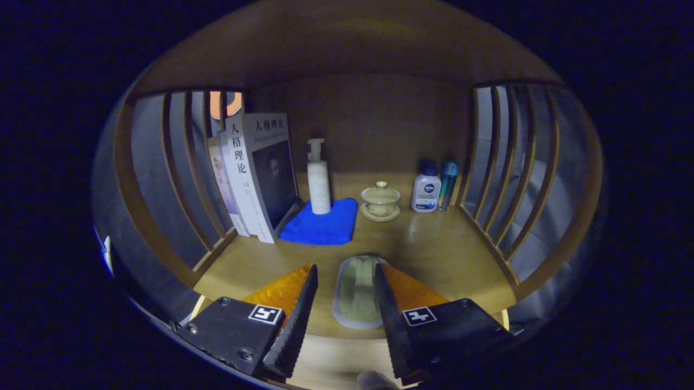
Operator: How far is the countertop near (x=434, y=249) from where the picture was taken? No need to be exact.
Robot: 27 centimetres
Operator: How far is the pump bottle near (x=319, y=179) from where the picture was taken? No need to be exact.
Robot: 35 centimetres
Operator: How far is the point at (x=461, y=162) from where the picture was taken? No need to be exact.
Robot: 34 centimetres
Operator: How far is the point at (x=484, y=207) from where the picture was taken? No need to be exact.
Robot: 29 centimetres
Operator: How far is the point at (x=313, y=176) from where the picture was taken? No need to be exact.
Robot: 34 centimetres
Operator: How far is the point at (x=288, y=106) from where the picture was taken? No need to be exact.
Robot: 31 centimetres
